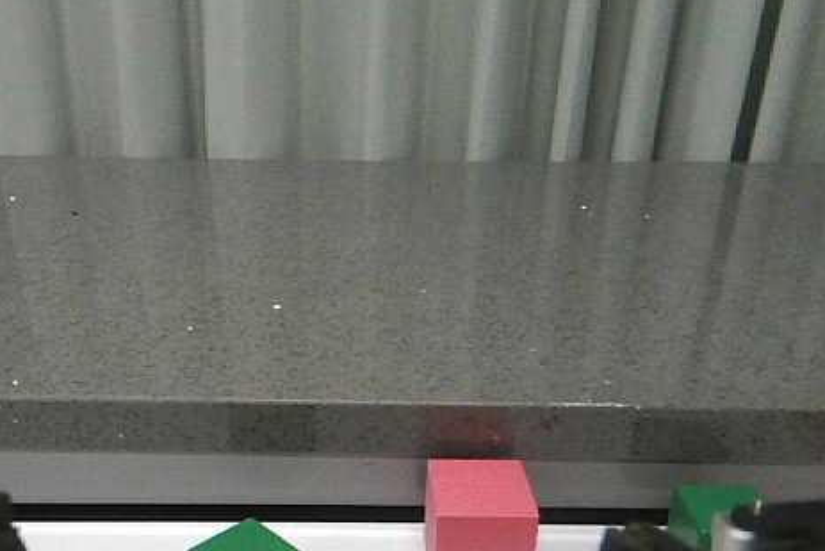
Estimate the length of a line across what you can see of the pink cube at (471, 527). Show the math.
Physical size ~ 6.4 cm
Opposite edges: (426, 527), (537, 527)
Size in pixels = 537 - 426 = 111 px
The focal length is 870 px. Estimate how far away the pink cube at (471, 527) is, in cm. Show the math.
Depth = focal length * physical size / size in pixels = 870 * 6.4 / 111 = 50.2 cm
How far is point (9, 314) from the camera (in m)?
0.671
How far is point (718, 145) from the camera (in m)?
1.121
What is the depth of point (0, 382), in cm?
57.4
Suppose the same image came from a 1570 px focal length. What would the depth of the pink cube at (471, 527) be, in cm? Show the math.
Depth = focal length * physical size / size in pixels = 1570 * 6.4 / 111 = 90.5 cm
